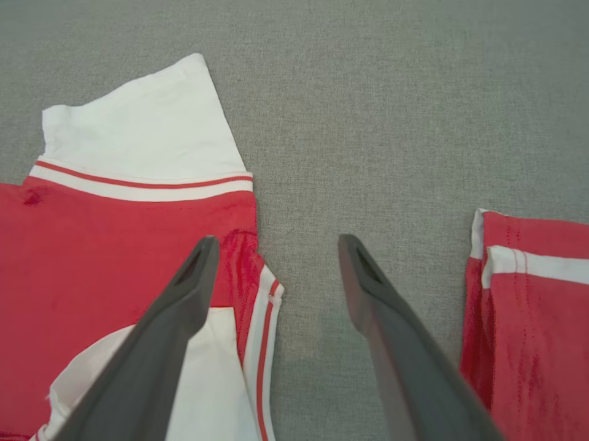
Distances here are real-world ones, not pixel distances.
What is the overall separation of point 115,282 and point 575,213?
30.5cm

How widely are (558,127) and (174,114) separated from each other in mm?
281

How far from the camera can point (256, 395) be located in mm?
173

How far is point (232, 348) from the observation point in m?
0.174

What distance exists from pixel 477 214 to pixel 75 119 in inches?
11.68

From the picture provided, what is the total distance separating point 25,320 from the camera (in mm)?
177

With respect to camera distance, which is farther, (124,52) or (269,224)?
(124,52)

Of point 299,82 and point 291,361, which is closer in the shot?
point 291,361

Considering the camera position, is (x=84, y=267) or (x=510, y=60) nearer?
(x=84, y=267)

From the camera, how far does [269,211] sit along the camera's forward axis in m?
0.200

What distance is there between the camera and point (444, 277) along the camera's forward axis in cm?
19.3

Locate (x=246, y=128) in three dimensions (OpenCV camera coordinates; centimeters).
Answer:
(-3.6, -6.7, 21.7)

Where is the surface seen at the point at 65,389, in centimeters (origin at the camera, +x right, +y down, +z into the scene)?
(-12.1, 9.0, 14.4)

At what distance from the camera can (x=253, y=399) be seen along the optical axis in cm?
17.2

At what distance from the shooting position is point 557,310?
0.525 ft

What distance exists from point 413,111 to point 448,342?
0.515ft

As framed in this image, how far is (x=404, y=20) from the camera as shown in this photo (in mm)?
256

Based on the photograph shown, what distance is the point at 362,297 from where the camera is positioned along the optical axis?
0.085m

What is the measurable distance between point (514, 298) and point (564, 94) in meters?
0.178

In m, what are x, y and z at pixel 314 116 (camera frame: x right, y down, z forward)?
(0.014, -0.076, 0.221)

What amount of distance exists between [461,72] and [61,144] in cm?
30.9
